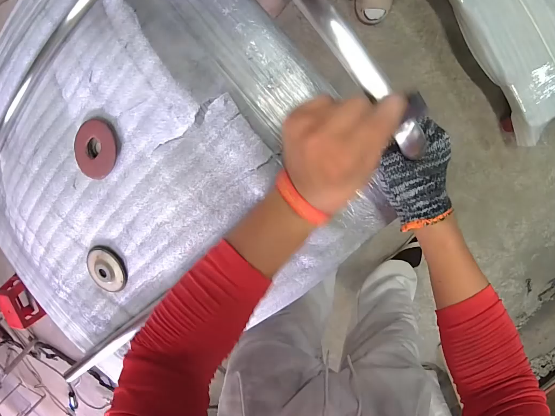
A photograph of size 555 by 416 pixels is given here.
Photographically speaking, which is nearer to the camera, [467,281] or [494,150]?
[467,281]

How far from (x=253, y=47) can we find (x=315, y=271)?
0.939 ft

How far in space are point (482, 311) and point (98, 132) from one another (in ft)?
1.688

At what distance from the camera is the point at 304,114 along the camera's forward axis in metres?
0.259

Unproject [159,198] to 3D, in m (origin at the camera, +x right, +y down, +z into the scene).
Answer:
(-0.154, -0.011, 0.411)

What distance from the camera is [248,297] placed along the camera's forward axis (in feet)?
0.995

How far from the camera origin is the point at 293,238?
0.985ft

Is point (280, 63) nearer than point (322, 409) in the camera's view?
Yes

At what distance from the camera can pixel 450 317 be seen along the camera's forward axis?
0.295m

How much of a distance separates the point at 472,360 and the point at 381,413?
0.291m

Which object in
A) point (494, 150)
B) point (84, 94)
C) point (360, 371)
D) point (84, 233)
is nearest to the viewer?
point (84, 94)

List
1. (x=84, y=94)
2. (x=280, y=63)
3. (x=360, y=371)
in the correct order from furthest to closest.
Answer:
(x=360, y=371) > (x=84, y=94) > (x=280, y=63)

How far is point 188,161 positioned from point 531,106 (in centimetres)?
102.3

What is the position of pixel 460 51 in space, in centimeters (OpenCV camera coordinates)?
(60.3, -54.0, 90.9)

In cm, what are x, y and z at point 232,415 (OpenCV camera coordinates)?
(-9.0, 34.4, 47.2)

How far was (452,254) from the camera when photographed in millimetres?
300

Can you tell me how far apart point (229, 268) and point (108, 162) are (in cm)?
25.2

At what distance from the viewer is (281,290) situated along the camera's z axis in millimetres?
437

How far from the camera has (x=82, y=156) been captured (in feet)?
1.354

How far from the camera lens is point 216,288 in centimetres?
28.5

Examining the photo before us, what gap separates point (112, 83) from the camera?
0.368m

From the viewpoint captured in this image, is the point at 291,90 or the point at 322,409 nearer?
the point at 291,90

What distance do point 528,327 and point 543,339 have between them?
117 mm
